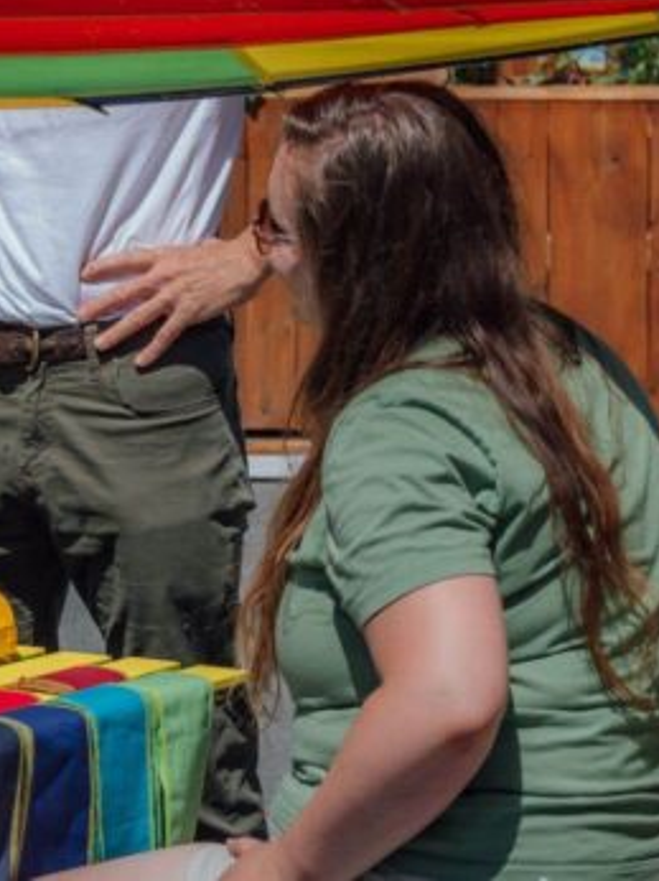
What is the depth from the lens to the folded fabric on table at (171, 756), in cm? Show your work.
Opposite edges: (165, 671), (191, 839)
True span across the view ≈ 19.7 cm
Span in the image = √((191 − 165)² + (839 − 671)²) = 170 px
Focal length ≈ 2970 px
Depth = focal length × true span / span in the image = 2970 × 19.7 / 170 = 344.2 cm
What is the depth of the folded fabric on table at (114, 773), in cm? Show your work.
Opposite edges: (101, 685), (131, 853)
True span across the view ≈ 19.3 cm
Span in the image = √((131 − 101)² + (853 − 685)²) = 171 px
Depth = focal length × true span / span in the image = 2970 × 19.3 / 171 = 335.2 cm
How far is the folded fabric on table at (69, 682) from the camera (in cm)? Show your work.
Opposite edges: (27, 688), (117, 670)
True span across the view ≈ 10.8 cm
Span in the image = √((117 − 27)² + (688 − 670)²) = 92 px
Depth = focal length × true span / span in the image = 2970 × 10.8 / 92 = 348.7 cm
